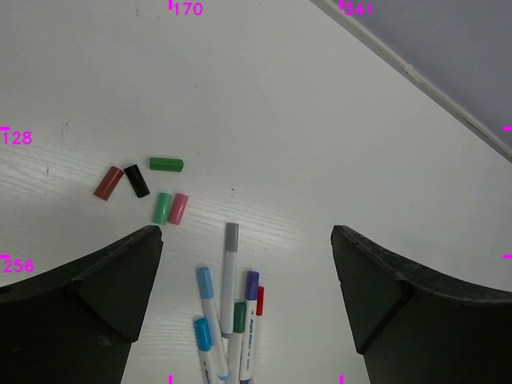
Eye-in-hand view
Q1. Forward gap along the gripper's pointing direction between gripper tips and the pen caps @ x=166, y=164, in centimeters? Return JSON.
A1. {"value_cm": 13.0}

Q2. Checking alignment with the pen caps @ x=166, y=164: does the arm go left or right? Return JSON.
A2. {"value": "left"}

